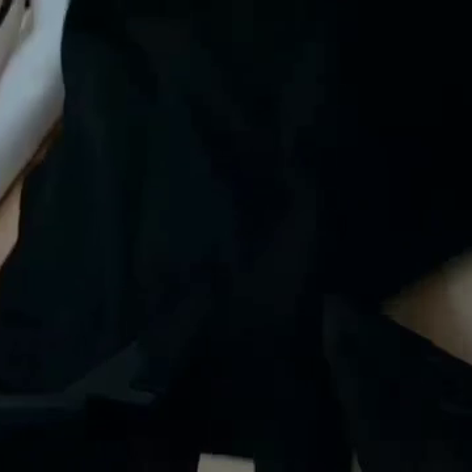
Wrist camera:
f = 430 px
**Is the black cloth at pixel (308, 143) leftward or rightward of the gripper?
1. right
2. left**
1

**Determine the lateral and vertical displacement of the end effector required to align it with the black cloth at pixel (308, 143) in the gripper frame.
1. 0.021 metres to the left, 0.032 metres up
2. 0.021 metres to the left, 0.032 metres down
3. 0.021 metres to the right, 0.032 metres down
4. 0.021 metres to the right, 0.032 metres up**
4

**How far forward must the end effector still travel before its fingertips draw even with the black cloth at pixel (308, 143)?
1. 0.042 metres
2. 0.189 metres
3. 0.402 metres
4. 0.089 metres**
4

